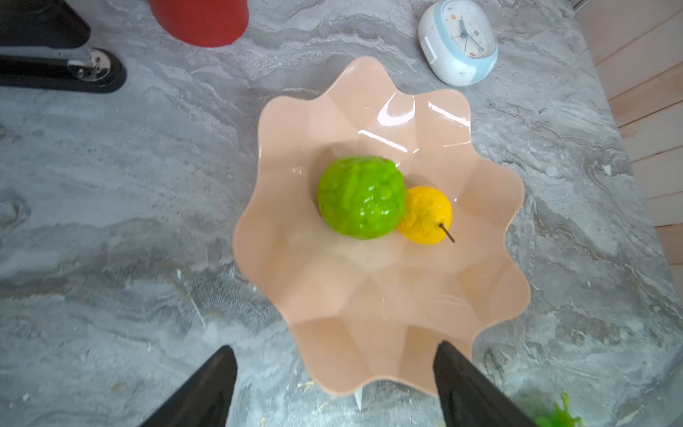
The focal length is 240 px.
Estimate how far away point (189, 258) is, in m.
0.20
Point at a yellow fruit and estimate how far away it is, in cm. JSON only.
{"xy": [428, 205], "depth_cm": 21.0}
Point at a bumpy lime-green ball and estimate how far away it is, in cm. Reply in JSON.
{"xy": [361, 189], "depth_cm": 17.3}
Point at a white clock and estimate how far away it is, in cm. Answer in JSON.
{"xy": [456, 34], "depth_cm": 29.1}
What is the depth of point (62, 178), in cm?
18.7
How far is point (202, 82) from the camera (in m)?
0.23
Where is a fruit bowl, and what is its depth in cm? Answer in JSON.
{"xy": [373, 300], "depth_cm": 21.9}
